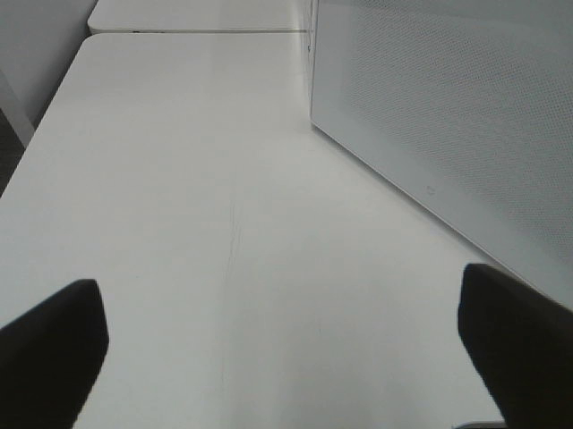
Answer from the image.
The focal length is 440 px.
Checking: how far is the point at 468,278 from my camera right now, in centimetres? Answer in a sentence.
The camera is separated from the point at 468,278 by 11.6 centimetres.
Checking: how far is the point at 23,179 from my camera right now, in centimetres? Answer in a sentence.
The camera is separated from the point at 23,179 by 49.8 centimetres.
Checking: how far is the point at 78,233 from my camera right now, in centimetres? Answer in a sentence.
The camera is separated from the point at 78,233 by 44.8 centimetres.
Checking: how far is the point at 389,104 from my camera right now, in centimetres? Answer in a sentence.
The camera is separated from the point at 389,104 by 41.9 centimetres.
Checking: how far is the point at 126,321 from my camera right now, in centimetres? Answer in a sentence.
The camera is separated from the point at 126,321 by 38.5 centimetres.
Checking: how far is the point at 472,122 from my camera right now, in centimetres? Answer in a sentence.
The camera is separated from the point at 472,122 by 35.7 centimetres.
